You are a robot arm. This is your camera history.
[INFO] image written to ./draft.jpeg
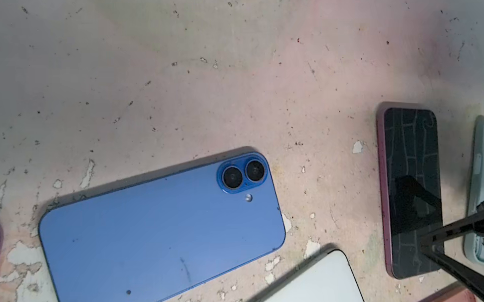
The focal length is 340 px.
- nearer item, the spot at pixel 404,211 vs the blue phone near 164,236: The blue phone near 164,236
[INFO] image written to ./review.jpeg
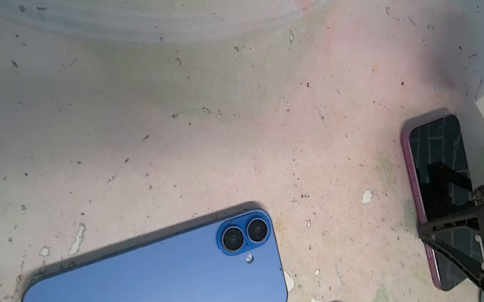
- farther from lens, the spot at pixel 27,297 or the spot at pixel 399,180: The spot at pixel 399,180
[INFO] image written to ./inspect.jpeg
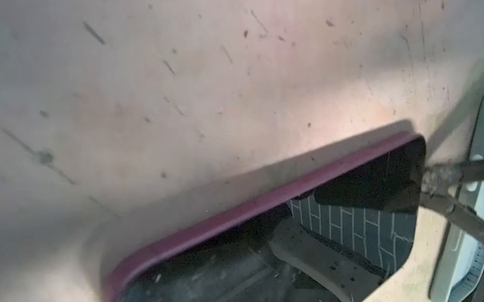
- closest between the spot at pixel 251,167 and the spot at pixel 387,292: The spot at pixel 251,167
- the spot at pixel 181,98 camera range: 9.0 cm
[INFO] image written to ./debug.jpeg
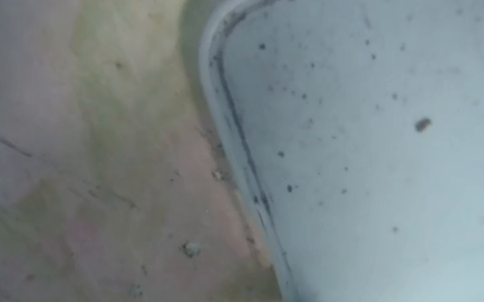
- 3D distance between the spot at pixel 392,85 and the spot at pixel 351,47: 1.4 cm
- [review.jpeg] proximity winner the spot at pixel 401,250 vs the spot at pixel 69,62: The spot at pixel 69,62
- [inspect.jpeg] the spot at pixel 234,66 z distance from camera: 9.6 cm
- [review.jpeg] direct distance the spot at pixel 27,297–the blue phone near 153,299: 6.2 cm
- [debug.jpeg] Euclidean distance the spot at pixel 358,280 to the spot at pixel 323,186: 2.8 cm
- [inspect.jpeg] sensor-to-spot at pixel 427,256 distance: 20.6 cm
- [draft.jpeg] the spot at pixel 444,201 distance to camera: 32.6 cm
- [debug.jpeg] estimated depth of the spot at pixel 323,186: 8.5 cm
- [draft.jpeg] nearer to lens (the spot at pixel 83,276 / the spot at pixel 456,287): The spot at pixel 83,276
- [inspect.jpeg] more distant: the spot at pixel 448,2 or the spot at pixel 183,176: The spot at pixel 448,2
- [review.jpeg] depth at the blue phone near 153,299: 20.3 cm
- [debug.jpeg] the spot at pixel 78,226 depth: 8.5 cm
